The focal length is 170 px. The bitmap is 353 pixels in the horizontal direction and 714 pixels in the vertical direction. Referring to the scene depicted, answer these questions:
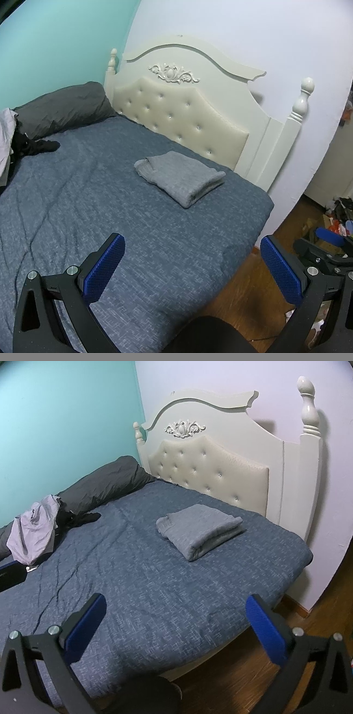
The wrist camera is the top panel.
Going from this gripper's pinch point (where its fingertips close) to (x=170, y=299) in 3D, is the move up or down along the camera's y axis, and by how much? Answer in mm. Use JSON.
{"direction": "down", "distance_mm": 219}

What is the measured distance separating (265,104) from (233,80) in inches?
7.42

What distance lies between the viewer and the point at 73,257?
0.33 metres

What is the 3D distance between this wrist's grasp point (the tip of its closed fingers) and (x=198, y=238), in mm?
342

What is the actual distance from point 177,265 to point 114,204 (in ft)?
0.91

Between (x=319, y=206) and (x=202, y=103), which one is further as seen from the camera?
(x=319, y=206)

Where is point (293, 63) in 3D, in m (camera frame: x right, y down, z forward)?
(0.495, -0.516, 0.479)

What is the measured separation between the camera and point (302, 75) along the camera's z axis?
47.7 cm

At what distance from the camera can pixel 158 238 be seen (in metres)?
0.43

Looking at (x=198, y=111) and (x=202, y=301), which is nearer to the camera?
(x=202, y=301)

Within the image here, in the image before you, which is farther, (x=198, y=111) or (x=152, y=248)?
(x=198, y=111)

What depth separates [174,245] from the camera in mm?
415

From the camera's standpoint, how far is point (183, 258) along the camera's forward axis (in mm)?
382

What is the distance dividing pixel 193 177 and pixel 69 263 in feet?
1.55

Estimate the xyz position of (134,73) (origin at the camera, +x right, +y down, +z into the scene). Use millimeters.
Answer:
(-294, -684, 945)

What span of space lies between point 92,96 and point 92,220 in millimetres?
850

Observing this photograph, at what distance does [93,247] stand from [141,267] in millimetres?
144

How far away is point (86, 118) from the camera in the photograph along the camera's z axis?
3.006ft

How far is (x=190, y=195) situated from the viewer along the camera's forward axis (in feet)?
1.70

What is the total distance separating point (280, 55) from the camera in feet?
1.63

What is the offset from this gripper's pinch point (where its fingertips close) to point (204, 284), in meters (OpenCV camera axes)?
(0.050, 0.209, 0.202)

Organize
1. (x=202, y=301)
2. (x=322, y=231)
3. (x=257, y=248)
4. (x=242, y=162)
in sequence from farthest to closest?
1. (x=257, y=248)
2. (x=242, y=162)
3. (x=202, y=301)
4. (x=322, y=231)

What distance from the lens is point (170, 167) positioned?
652 mm

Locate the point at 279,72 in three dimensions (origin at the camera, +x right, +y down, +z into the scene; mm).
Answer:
(447, -481, 538)

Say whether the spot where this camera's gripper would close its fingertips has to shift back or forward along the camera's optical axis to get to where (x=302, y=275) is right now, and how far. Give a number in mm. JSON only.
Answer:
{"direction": "back", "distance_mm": 74}

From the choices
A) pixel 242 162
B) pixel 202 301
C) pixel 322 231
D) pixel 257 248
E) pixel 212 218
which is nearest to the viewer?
pixel 322 231

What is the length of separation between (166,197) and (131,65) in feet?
3.15
